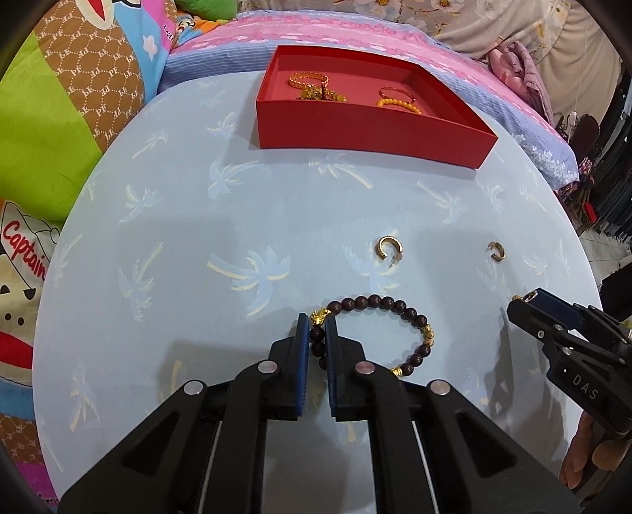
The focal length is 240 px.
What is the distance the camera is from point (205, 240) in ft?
0.493

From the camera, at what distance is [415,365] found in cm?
12.1

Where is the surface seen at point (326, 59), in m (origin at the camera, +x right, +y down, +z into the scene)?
(0.017, -0.316, 0.297)

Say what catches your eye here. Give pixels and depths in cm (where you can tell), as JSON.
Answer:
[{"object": "dark beaded bracelet", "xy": [395, 305]}, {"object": "round table", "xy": [237, 222], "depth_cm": 15.9}, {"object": "red box", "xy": [367, 131], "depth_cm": 18.7}]

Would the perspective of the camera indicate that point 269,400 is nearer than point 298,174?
Yes

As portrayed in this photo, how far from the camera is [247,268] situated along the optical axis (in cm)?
14.4

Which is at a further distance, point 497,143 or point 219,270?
point 497,143

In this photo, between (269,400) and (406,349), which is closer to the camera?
(269,400)

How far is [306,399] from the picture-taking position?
0.111 m

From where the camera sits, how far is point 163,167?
7.16 inches

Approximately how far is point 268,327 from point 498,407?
0.551 ft

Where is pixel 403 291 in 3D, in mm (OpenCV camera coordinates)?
(55, 22, 146)

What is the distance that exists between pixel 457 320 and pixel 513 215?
0.159 metres

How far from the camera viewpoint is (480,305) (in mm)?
145

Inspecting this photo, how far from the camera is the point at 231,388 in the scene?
61 millimetres

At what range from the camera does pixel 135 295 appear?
125mm

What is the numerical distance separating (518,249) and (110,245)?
1.169 feet

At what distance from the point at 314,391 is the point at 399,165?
19.5 centimetres
